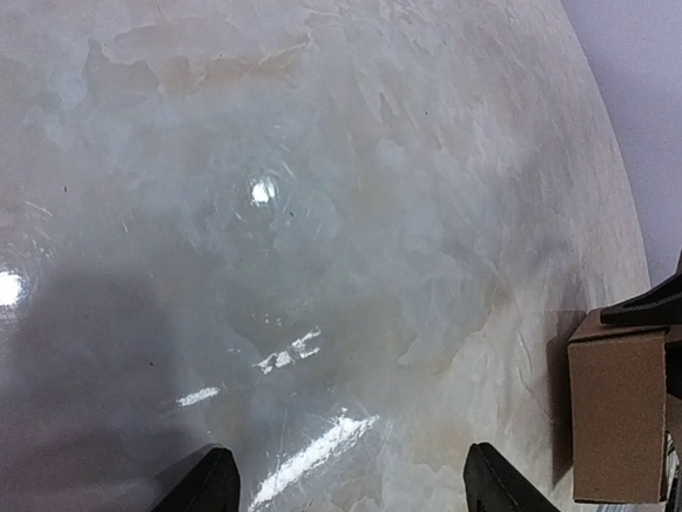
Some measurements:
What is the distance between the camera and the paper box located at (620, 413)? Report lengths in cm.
18.6
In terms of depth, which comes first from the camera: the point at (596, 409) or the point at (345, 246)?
point at (345, 246)
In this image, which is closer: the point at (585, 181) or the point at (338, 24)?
point at (338, 24)
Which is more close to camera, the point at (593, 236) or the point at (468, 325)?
point at (468, 325)
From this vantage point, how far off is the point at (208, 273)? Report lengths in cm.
10.4
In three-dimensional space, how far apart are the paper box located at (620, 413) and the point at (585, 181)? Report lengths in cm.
22.6
